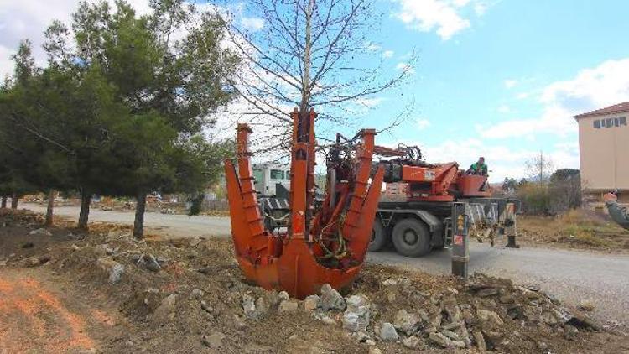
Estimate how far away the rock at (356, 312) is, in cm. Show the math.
Edges: (357, 294), (356, 331)
Real size ≈ 40.3 cm
Size in pixels = sqrt((357 - 356)^2 + (331 - 294)^2) = 37 px
Focal length ≈ 540 px
Depth = focal length * real size / size in pixels = 540 * 40.3 / 37 = 588.2 cm
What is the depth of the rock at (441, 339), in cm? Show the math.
Edges: (428, 334), (451, 345)
Real size ≈ 25.8 cm
Size in pixels = sqrt((451 - 428)^2 + (345 - 334)^2) = 25 px
Depth = focal length * real size / size in pixels = 540 * 25.8 / 25 = 557.3 cm
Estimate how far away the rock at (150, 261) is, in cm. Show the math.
Edges: (139, 257), (161, 268)
Real size ≈ 35.4 cm
Size in pixels = sqrt((161 - 139)^2 + (268 - 257)^2) = 25 px
Depth = focal length * real size / size in pixels = 540 * 35.4 / 25 = 764.6 cm
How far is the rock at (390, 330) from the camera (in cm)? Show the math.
Edges: (379, 335), (398, 335)
Real size ≈ 19.8 cm
Size in pixels = 398 - 379 = 19 px
Depth = focal length * real size / size in pixels = 540 * 19.8 / 19 = 562.7 cm
